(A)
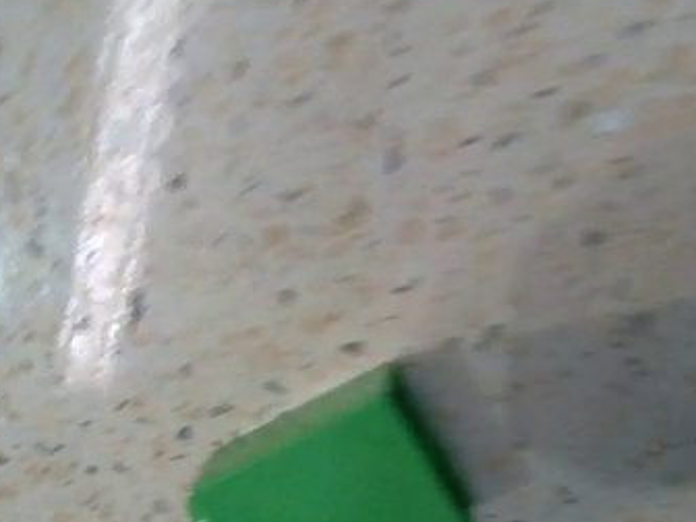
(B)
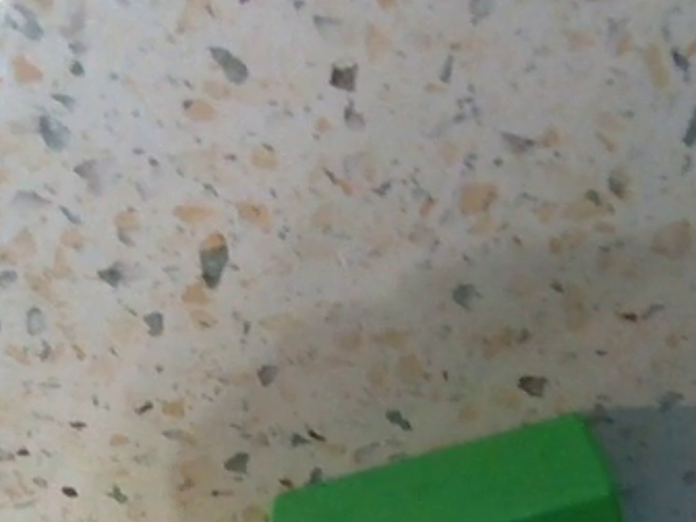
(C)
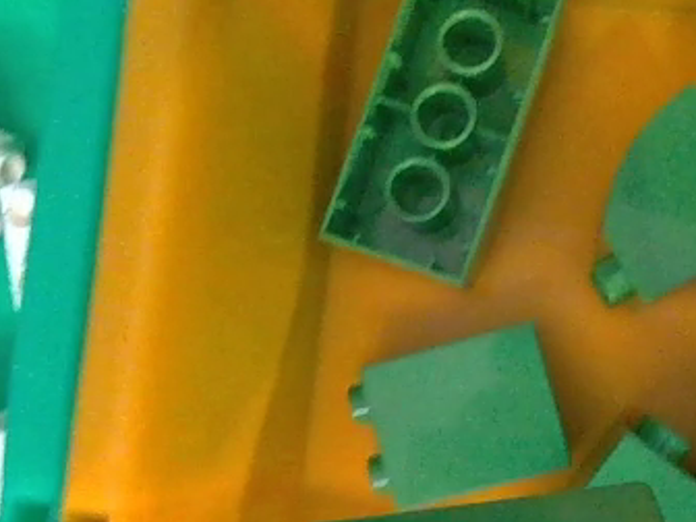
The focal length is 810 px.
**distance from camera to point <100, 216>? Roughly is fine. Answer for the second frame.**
8cm

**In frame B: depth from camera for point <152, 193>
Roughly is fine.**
8cm

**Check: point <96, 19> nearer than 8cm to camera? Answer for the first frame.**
no

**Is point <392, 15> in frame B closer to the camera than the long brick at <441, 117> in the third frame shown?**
yes

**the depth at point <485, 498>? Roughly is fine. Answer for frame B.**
8cm

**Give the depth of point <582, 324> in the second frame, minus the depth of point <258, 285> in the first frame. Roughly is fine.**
-5cm

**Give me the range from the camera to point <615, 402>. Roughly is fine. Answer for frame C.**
17cm

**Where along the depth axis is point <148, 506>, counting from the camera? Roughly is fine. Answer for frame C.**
12cm

